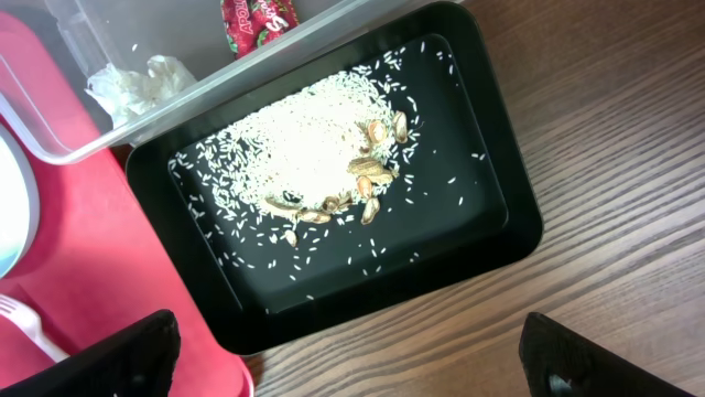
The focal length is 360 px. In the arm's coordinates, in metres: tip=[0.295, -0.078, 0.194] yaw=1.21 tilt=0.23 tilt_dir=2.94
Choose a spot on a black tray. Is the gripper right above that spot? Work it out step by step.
Black tray: pixel (476, 236)
Spot straight below the gripper: (359, 191)
Error right in the picture ≈ 0.097 m
Error up in the picture ≈ -0.037 m
Picture right, in the arm's axes = (cos(yaw), sin(yaw)) = (cos(1.21), sin(1.21)) = (0.353, 0.936)
Picture up, in the arm's axes = (-sin(yaw), cos(yaw)) = (-0.936, 0.353)
Move = error right × picture right + error up × picture up = 0.097 × (0.353, 0.936) + (-0.037) × (-0.936, 0.353) = (0.069, 0.078) m
Goal = tip + move = (0.295, -0.078) + (0.069, 0.078) = (0.364, 0.000) m
Length of the move = √(0.069² + 0.078²) = 0.104 m
Lined up (within 0.02 m)? 0.104 ≥ 0.02, so no
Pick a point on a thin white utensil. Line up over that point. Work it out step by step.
Thin white utensil: pixel (20, 310)
Spot straight below the gripper: (359, 191)
Error right in the picture ≈ -0.323 m
Error up in the picture ≈ -0.121 m
Picture right, in the arm's axes = (cos(yaw), sin(yaw)) = (cos(1.21), sin(1.21)) = (0.353, 0.936)
Picture up, in the arm's axes = (-sin(yaw), cos(yaw)) = (-0.936, 0.353)
Move = error right × picture right + error up × picture up = -0.323 × (0.353, 0.936) + (-0.121) × (-0.936, 0.353) = (-0.001, -0.345) m
Goal = tip + move = (0.295, -0.078) + (-0.001, -0.345) = (0.294, -0.423) m
Length of the move = √((-0.001)² + (-0.345)²) = 0.345 m
Already lined up (within 0.02 m)? 0.345 ≥ 0.02, so no
